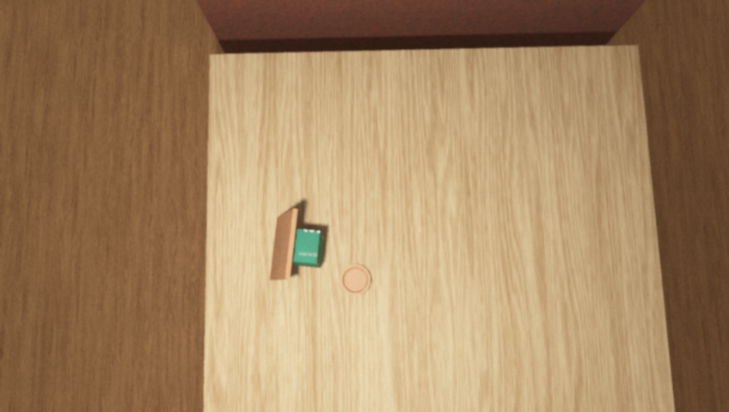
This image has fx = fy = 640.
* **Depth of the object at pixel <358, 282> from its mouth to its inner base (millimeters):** 9 millimetres
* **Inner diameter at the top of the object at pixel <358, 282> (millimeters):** 45 millimetres
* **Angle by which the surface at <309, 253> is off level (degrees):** 0°
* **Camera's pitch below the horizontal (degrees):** 80°
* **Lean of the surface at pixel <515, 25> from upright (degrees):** 0°
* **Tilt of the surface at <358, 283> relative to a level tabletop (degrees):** 0°
